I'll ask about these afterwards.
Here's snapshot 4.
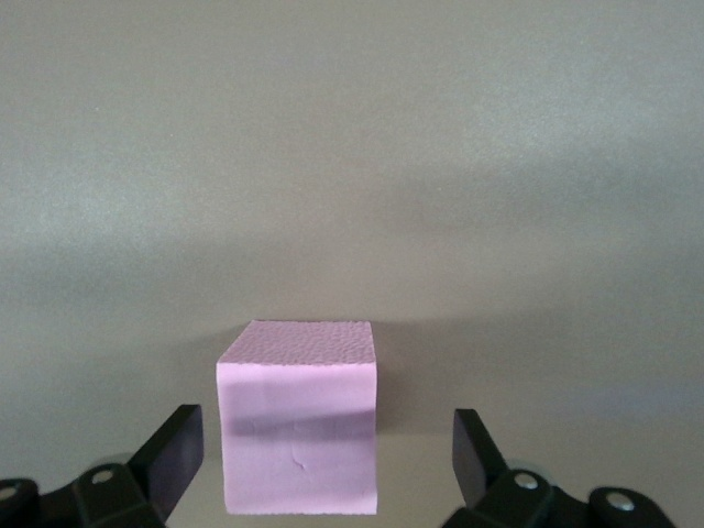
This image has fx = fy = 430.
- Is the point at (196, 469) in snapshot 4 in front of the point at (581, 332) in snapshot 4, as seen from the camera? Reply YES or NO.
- YES.
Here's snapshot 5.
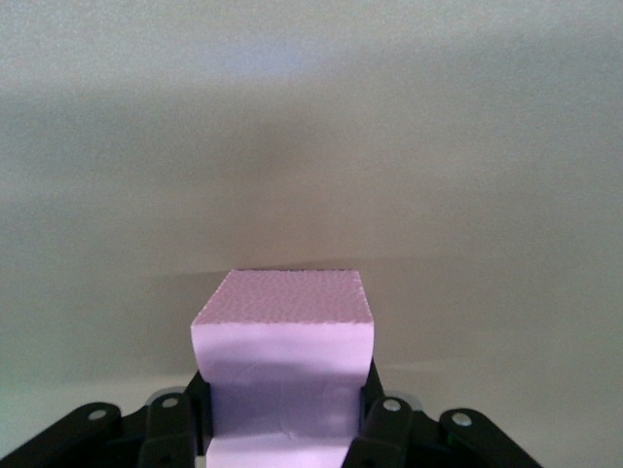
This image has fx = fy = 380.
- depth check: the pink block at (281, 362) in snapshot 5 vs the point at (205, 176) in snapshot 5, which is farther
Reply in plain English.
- That would be the point at (205, 176) in snapshot 5.
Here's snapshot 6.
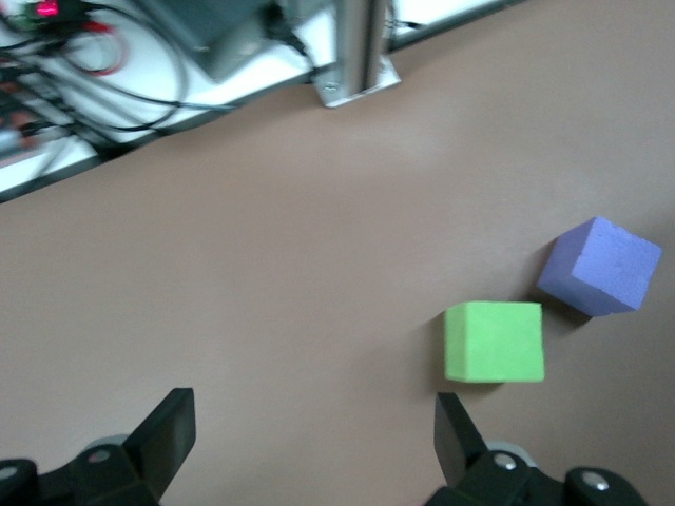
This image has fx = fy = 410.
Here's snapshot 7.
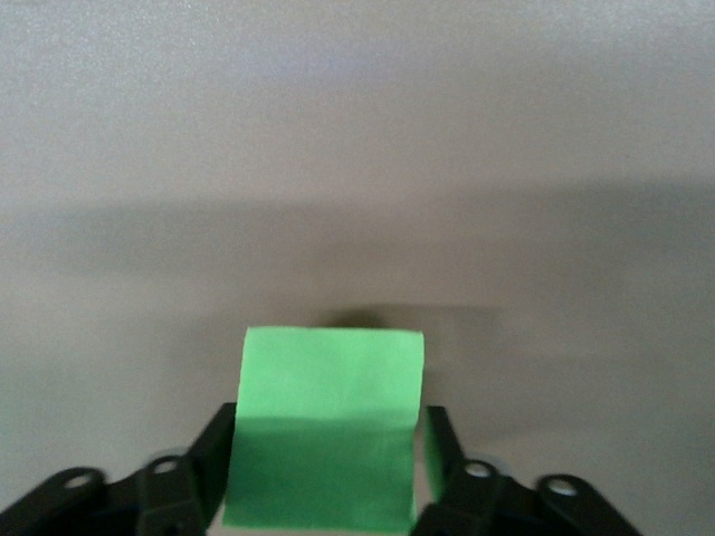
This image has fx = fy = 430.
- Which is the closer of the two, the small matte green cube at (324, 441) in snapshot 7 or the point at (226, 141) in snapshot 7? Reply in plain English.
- The nearer one is the small matte green cube at (324, 441) in snapshot 7.
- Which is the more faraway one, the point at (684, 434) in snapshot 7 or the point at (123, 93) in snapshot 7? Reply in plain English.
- My answer is the point at (684, 434) in snapshot 7.
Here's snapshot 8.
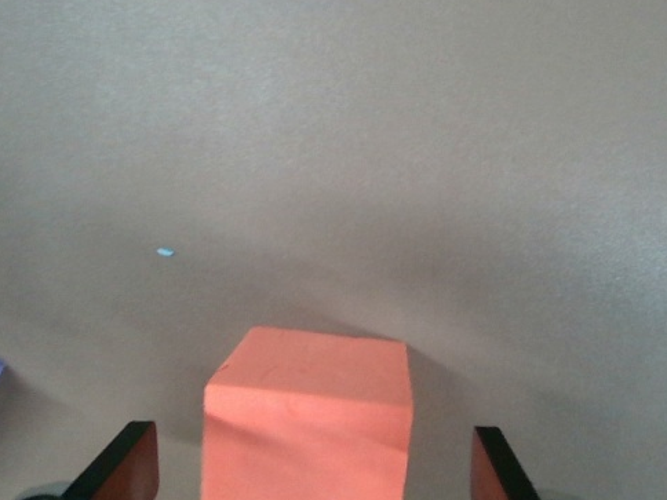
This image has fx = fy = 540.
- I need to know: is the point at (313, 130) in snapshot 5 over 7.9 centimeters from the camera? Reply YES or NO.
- YES.
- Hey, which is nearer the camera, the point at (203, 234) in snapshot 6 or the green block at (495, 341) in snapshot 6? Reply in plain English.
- That's the green block at (495, 341) in snapshot 6.
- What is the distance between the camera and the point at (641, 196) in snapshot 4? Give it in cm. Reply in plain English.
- That's 20.2 centimeters.
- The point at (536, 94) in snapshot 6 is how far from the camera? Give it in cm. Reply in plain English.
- I'd say 43.5 centimeters.
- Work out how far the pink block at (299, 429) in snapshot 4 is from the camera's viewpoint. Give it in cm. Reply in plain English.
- About 15.8 centimeters from the camera.
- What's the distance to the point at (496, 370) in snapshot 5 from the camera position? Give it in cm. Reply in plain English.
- 20.1 centimeters from the camera.
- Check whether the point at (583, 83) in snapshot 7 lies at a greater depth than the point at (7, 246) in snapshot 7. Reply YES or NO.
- NO.
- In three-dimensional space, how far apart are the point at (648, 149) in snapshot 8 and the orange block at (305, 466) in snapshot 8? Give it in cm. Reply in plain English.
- About 16.6 centimeters, straight-line.
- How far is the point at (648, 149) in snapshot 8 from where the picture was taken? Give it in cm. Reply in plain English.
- That's 19.5 centimeters.
